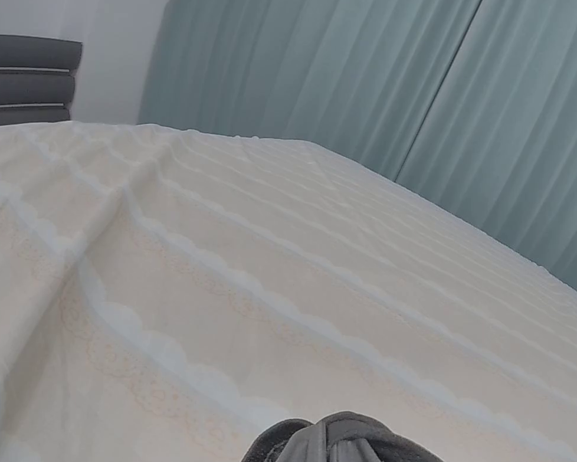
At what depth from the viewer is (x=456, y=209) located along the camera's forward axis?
115.2cm

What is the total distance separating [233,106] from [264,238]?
4.821 ft

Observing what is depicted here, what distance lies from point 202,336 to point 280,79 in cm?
147.6

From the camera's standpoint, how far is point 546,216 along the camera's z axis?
98.0 centimetres

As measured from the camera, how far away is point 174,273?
0.577ft

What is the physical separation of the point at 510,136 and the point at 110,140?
128.3 centimetres

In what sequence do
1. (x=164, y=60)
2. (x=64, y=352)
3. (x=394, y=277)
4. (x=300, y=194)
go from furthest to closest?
(x=164, y=60), (x=300, y=194), (x=394, y=277), (x=64, y=352)

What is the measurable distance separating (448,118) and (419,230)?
851mm

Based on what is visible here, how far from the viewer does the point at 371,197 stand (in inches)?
23.54

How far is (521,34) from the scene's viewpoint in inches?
35.16

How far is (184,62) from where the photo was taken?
1.654 metres

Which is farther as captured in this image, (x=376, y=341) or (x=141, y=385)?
(x=376, y=341)

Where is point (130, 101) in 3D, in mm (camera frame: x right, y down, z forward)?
(-1008, -836, 1808)

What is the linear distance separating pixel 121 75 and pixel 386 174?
163.3cm

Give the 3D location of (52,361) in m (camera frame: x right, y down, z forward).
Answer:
(-0.094, 0.047, 0.098)

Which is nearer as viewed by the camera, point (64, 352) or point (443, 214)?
point (64, 352)

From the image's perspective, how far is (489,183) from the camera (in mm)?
1071

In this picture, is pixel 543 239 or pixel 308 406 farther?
pixel 543 239

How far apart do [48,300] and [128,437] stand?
77 mm

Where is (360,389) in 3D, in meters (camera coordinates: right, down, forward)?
(0.035, 0.080, 0.138)

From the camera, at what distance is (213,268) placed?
19.4 centimetres

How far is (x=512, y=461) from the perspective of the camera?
110mm

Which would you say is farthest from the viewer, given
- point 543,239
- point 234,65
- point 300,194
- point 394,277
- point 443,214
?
point 234,65
